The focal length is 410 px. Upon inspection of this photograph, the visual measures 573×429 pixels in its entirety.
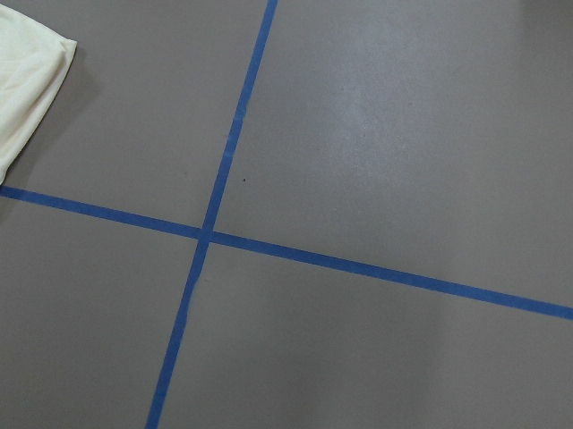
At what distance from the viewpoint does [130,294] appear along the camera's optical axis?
353mm

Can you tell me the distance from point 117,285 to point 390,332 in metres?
0.235

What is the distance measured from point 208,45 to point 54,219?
221mm

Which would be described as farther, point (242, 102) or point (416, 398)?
point (242, 102)

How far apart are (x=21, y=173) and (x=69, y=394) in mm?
202

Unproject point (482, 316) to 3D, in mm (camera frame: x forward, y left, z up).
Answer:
(347, -163, -87)

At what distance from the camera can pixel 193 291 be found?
353 millimetres

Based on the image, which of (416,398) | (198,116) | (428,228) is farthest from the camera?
(198,116)

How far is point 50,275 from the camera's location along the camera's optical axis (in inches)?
14.10

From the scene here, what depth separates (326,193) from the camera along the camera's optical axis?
37.4cm

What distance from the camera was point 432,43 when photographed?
412 millimetres

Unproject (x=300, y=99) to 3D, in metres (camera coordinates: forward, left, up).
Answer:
(0.398, -0.012, 0.109)

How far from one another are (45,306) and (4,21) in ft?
0.981

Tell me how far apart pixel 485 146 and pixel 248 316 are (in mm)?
266

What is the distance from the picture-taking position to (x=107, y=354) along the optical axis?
34.1cm

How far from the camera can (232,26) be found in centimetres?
41.9

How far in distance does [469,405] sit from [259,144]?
11.17 inches

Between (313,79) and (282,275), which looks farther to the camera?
(313,79)

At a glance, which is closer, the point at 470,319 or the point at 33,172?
the point at 470,319

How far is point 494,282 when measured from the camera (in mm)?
354

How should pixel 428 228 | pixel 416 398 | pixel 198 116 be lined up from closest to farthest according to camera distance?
pixel 416 398 → pixel 428 228 → pixel 198 116

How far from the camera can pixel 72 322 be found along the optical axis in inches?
13.70

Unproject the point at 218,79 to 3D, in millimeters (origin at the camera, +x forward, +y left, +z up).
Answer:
(404, 68, 130)
